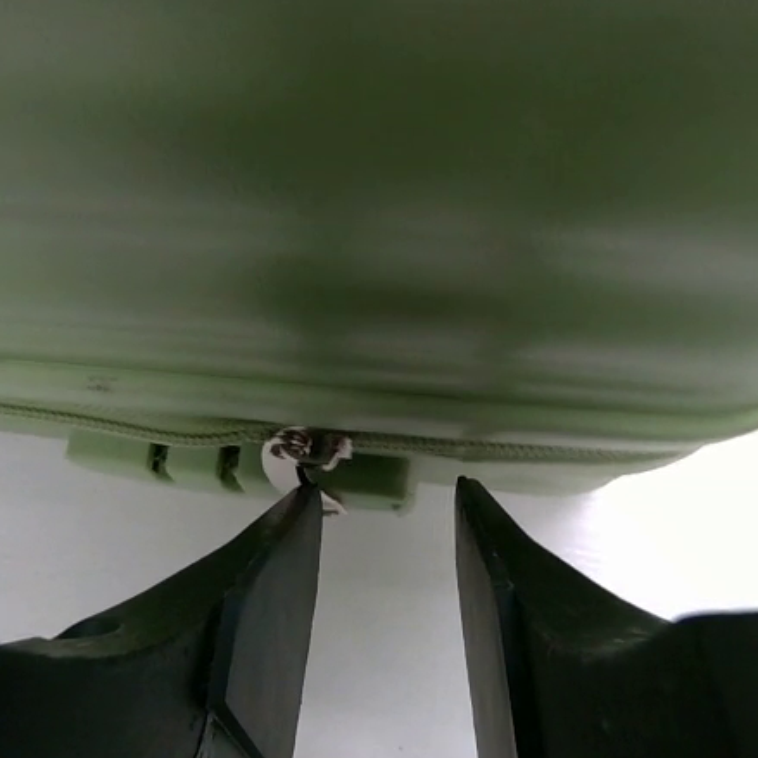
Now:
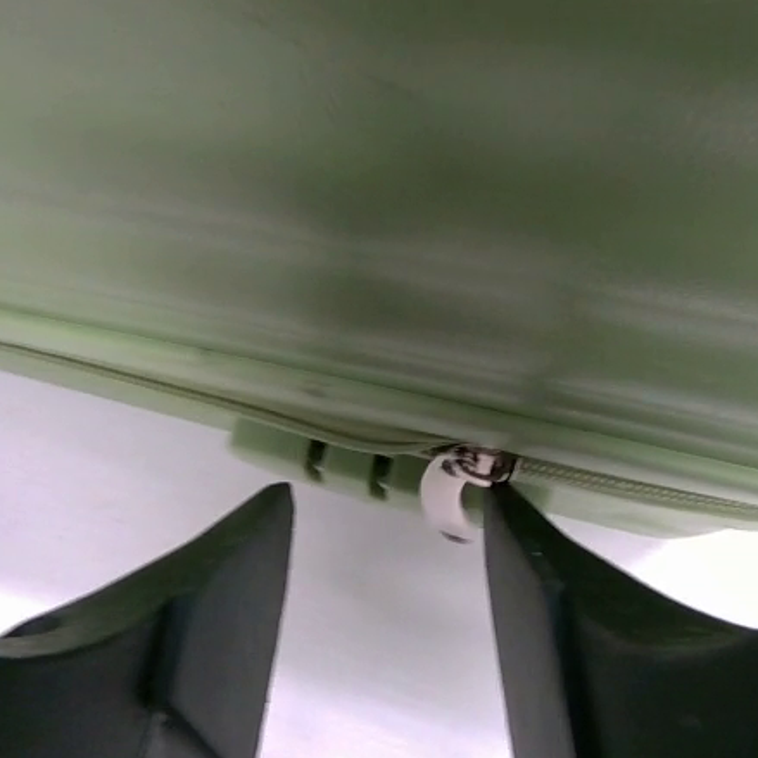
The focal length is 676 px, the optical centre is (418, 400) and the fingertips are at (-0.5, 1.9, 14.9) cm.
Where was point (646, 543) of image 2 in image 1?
[558, 501]
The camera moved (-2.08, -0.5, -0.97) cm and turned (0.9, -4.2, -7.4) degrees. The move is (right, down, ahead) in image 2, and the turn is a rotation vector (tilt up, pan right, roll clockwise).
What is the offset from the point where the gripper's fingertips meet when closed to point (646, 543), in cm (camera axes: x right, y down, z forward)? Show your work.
In image 1: (558, 501)
Lens distortion: small
With the camera's turn undone = (558, 501) rotated by (-0.9, 4.2, 7.4) degrees = (596, 535)
Parallax in x = 596 - 646 = -50 px
Pixels from centre = 596 - 418 = 178 px
Depth = (focal length · move right - pixels from centre · move ahead) / parallax = (676 · (-2.08) - 178 · (-0.97)) / (-50) = (-1406.08 - (-172.66)) / (-50) = -1233.42 / (-50) = 24.7 cm
Right of the camera = (x - centre x) · depth / focal length = (646 - 418) · 24.7 / 676 = 8.3 cm
Down from the camera = (y - centre y) · depth / focal length = (543 - 400) · 24.7 / 676 = 5.2 cm
From the fingertips = (right, down, depth) - fingertips = (8.3, 5.2, 24.7) - (-0.5, 1.9, 14.9) = (8.8, 3.3, 9.8) cm
Between the fingers? no
